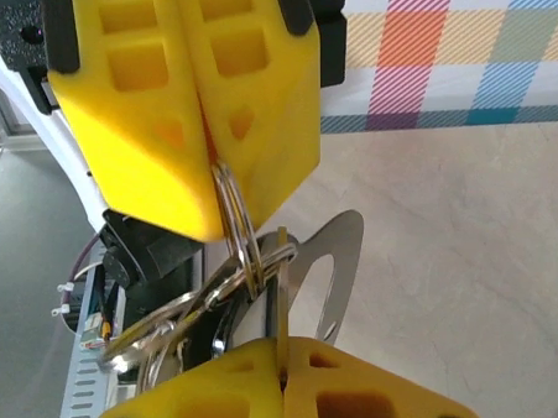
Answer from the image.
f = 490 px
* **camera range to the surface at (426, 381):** 18.9 inches
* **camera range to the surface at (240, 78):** 3.3 inches
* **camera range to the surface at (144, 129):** 3.2 inches
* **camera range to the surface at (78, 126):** 3.4 inches
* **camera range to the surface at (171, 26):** 3.4 inches
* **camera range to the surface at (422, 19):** 26.3 inches
